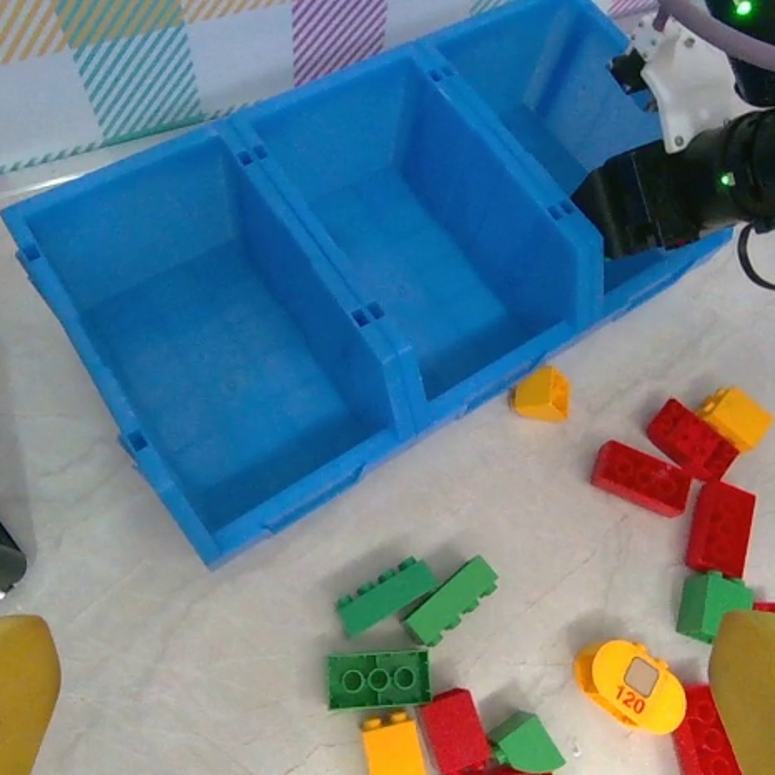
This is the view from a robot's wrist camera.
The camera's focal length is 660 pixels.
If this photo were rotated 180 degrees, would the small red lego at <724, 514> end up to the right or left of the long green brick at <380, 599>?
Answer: left
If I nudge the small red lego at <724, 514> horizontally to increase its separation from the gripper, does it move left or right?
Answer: right
